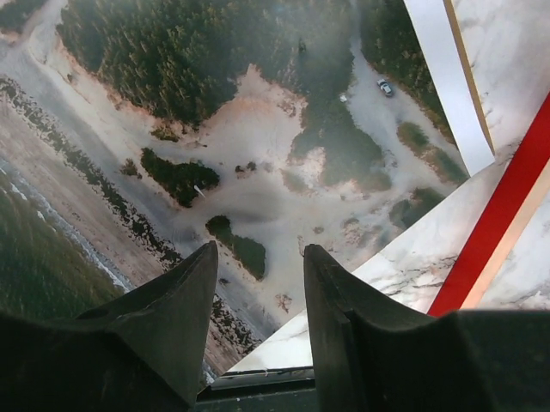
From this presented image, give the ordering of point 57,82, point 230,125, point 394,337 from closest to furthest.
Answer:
point 394,337 < point 57,82 < point 230,125

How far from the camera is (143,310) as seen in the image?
0.08m

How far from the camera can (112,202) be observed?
0.14 metres

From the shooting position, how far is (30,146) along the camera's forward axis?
0.12 meters

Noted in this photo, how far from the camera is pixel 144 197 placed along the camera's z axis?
14.4 centimetres

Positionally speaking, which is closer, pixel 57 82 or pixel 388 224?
pixel 57 82

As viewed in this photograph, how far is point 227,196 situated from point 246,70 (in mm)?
55

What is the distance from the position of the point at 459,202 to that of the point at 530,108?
6.7 cm

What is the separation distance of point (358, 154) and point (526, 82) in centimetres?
10.9

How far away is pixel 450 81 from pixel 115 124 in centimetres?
15.4

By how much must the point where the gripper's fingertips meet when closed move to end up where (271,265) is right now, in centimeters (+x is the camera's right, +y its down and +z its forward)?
(0.3, 1.1, 3.2)

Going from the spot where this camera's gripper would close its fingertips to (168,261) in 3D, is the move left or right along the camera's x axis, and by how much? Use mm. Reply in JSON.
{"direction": "left", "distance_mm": 46}

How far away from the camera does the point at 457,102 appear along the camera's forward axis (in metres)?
0.17

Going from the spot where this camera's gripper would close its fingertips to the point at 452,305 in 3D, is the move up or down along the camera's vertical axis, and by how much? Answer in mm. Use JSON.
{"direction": "down", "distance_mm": 51}

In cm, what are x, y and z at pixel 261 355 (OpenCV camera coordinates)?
(-1.0, 9.7, 22.3)

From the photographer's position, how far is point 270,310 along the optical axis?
196mm

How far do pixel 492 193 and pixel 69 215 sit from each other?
0.796ft

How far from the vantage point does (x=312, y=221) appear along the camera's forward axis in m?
0.18

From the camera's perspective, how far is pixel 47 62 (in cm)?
11.2

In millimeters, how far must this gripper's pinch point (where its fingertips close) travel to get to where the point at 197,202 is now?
37

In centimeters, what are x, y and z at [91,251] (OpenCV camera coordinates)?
(-8.2, 1.8, 14.7)

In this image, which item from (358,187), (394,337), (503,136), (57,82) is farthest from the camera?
(503,136)

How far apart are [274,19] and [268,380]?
227 millimetres

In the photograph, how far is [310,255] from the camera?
128mm

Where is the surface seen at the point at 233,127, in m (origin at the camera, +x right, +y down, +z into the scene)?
(-0.019, -0.035, 0.142)

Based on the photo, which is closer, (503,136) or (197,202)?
(197,202)
